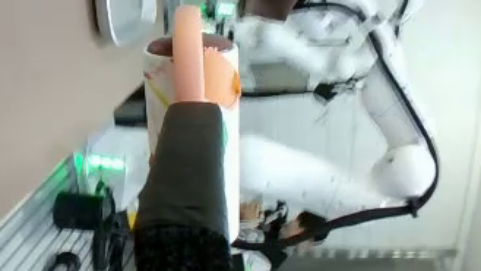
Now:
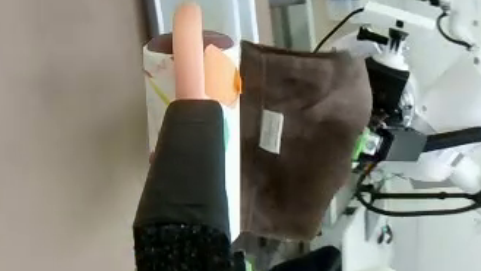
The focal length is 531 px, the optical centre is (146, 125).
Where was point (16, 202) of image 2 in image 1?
[13, 23]
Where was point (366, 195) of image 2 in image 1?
hidden
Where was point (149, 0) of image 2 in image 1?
out of view
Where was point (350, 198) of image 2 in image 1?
hidden
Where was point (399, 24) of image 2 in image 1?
out of view
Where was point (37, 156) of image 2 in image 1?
out of view
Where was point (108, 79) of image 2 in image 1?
out of view
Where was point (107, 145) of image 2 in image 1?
out of view
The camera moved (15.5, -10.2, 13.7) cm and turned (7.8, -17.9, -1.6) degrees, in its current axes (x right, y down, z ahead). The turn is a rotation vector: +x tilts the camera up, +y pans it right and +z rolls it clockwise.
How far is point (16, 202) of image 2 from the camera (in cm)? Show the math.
Match in image 1: (13, 23)
Lens distortion: small
Corrected for the turn = (13, 23) rotated by (-7.8, 17.9, 1.6) degrees = (184, 98)
Shift in x = 184 - 16 = 168 px
Pixels from centre = 184 - 146 = 38 px
Depth = (focal length · move right - pixels from centre · move ahead) / shift = (531 · 15.5 - 38 · 13.7) / 168 = (8230.5 - 520.6) / 168 = 7709.9 / 168 = 45.9 cm
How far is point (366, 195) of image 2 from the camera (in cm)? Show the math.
Match in image 1: hidden, so can't triangulate
Depth by eye ≈ 228.8 cm
